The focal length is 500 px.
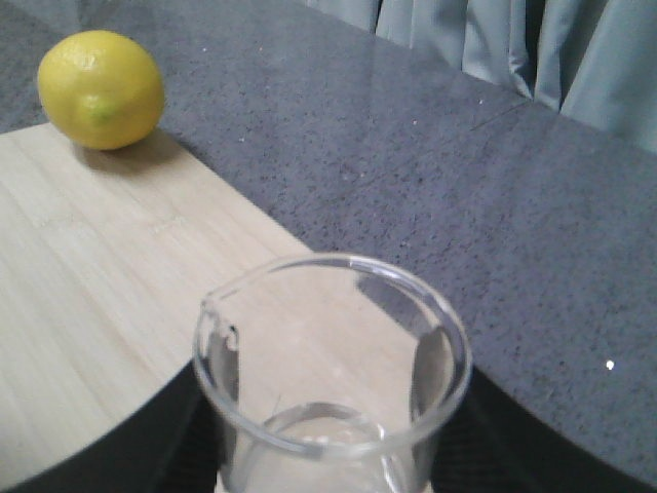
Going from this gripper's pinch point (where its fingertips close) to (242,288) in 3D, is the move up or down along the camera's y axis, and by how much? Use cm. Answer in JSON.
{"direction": "up", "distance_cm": 2.1}

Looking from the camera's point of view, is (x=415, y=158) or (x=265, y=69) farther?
(x=265, y=69)

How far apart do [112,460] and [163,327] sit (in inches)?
5.92

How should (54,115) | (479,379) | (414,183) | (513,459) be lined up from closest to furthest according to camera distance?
(513,459) → (479,379) → (54,115) → (414,183)

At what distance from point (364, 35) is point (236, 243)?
0.40 metres

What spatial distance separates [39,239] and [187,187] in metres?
0.08

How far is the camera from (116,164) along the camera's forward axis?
0.953 ft

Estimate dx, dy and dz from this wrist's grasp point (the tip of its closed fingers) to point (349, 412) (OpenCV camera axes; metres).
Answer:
(0.004, 0.012, 0.008)

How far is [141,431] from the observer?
7.6cm

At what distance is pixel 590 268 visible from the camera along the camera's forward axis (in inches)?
11.69

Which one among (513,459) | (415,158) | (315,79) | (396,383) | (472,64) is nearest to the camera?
(513,459)

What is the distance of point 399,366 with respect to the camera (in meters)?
0.11

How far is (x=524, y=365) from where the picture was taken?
0.779 ft

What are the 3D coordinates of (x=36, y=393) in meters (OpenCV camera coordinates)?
(-0.108, 0.058, 0.185)

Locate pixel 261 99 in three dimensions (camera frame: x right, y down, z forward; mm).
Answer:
(-58, -113, 417)

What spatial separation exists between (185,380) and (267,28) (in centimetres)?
51.9

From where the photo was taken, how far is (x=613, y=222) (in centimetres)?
33.6

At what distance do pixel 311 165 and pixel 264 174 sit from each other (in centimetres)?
3.5

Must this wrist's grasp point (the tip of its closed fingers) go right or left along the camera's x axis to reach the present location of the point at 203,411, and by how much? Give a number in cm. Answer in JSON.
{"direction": "left", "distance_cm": 2.3}

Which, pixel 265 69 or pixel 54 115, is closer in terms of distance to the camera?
pixel 54 115

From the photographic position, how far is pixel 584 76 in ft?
1.43

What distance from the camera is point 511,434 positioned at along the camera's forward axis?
0.08 meters

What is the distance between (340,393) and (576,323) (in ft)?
0.61

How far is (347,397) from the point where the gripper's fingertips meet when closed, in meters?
0.01

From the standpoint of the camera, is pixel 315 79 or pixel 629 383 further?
pixel 315 79

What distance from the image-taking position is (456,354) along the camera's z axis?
0.337 feet

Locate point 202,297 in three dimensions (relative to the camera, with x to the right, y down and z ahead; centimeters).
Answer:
(-5.8, 2.8, 22.6)
